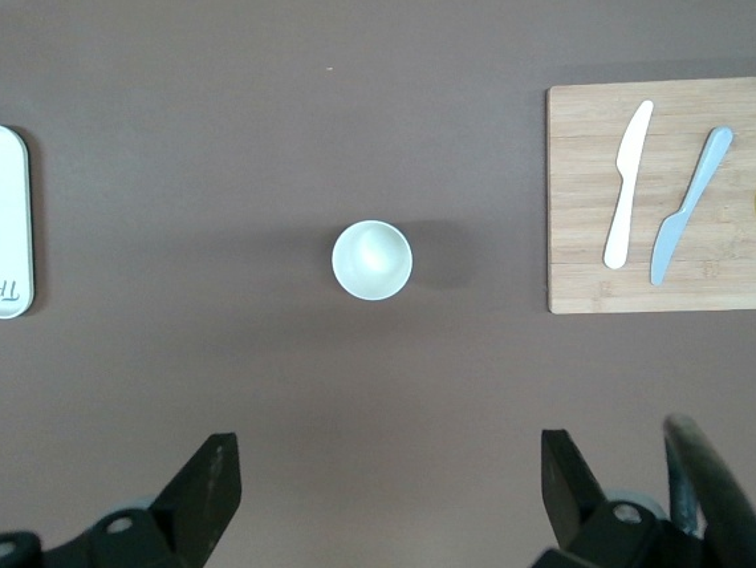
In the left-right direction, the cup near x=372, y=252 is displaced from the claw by 41 mm to the left.
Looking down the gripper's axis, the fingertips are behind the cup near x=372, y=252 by 399 mm.
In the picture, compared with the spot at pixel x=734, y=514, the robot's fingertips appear higher.
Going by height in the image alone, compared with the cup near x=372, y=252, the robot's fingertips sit lower.
